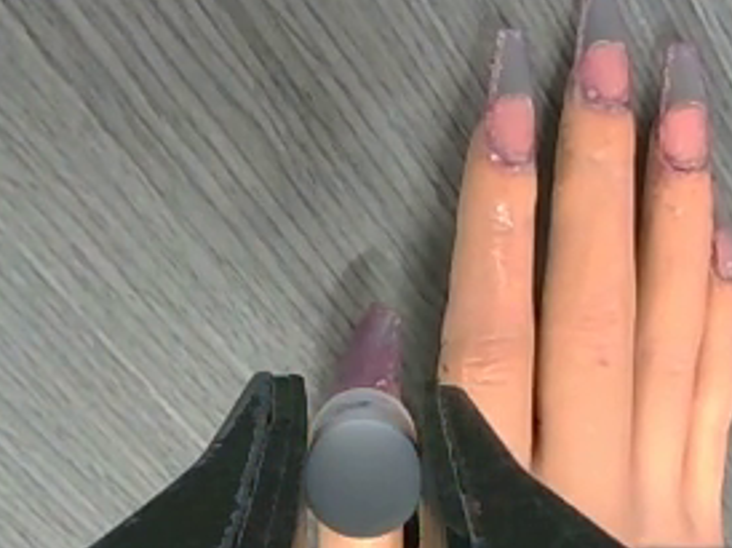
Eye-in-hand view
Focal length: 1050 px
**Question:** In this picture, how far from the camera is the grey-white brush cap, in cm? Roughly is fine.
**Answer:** 14cm

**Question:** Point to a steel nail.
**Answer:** I don't see a steel nail.

